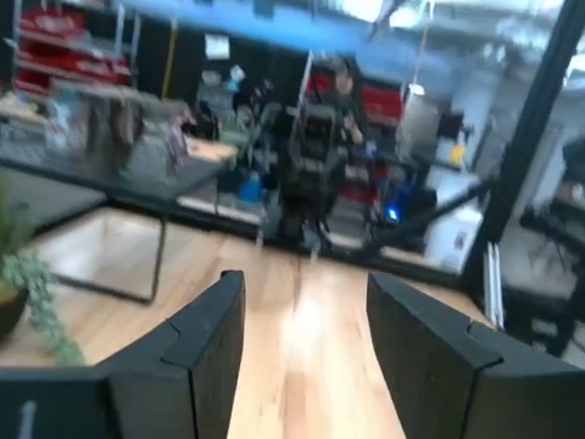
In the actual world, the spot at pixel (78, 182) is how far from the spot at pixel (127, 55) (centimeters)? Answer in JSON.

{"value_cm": 350.2}

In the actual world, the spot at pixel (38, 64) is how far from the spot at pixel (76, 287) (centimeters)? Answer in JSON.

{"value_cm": 348.0}

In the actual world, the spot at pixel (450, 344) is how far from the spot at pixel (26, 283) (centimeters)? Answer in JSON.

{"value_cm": 37.6}

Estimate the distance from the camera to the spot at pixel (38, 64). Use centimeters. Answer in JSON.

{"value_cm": 310.4}

